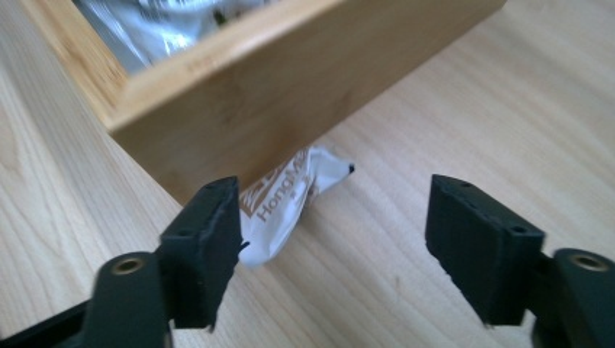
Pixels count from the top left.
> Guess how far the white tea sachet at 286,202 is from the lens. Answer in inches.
Close to 4.7 inches.
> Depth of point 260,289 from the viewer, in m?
About 0.129 meters.
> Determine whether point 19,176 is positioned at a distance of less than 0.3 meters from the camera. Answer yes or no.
yes
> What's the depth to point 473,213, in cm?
I'd estimate 7.4 centimeters.
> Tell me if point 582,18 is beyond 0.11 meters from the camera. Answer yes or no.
yes
